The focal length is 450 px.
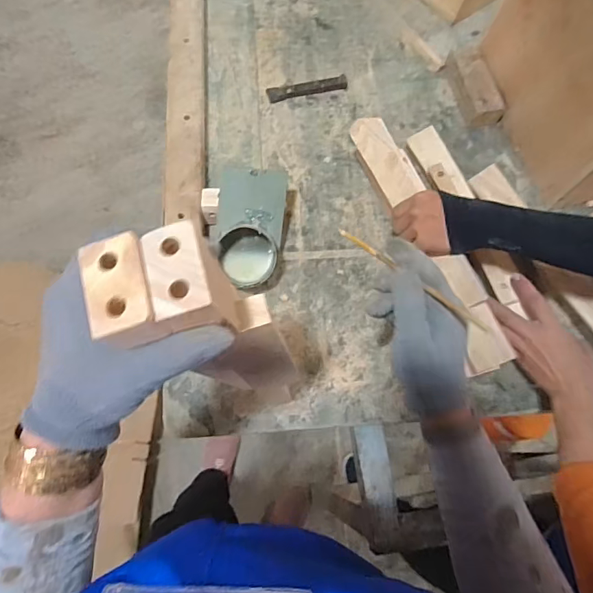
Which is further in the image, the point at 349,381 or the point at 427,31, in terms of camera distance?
the point at 427,31

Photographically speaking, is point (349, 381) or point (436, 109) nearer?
point (349, 381)

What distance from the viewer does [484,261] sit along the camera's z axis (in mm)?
617

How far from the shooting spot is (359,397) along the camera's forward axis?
0.601m

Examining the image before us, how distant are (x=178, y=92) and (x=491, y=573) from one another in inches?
27.97

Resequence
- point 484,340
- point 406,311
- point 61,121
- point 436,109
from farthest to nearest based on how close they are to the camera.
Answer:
point 61,121, point 436,109, point 484,340, point 406,311

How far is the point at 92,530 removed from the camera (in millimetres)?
301

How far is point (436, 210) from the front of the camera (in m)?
0.540

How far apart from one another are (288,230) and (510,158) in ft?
1.296

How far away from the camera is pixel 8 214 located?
4.937ft

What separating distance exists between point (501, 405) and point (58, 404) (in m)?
0.556

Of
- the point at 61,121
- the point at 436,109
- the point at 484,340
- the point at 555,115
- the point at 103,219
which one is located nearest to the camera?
the point at 484,340

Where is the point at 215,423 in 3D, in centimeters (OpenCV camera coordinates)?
(-10.4, 15.9, 57.6)

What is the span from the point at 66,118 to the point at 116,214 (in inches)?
20.42

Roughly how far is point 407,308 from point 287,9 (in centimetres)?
75.9

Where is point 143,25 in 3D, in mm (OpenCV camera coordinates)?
(-689, -1220, 1881)

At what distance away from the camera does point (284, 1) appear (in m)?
0.838

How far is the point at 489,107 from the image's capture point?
74.4 centimetres

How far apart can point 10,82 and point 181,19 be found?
1.442m

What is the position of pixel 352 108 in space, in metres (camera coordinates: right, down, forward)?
(0.097, -0.332, 0.761)

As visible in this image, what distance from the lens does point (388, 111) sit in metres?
0.766

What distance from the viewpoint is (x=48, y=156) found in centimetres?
161.6
